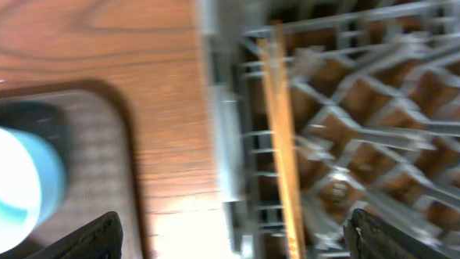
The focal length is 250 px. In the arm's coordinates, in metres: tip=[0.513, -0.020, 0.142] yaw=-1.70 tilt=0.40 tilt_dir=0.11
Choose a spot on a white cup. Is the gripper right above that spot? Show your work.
White cup: at (12, 214)
Spot straight below the gripper: (239, 196)
Error right in the image ≈ -0.246 m
Error up in the image ≈ -0.053 m
Image right, in the arm's axes = (cos(yaw), sin(yaw)) = (cos(-1.70), sin(-1.70)) = (-0.129, -0.992)
Image up, in the arm's axes = (-sin(yaw), cos(yaw)) = (0.992, -0.129)
Move = error right * image right + error up * image up = -0.246 * (-0.129, -0.992) + (-0.053) * (0.992, -0.129) = (-0.021, 0.251) m
Goal = tip + move = (0.513, -0.020) + (-0.021, 0.251) = (0.492, 0.231) m
Distance to move = sqrt((-0.021)^2 + 0.251^2) = 0.252 m
Lined up (within 0.02 m)? 0.252 >= 0.02, so no
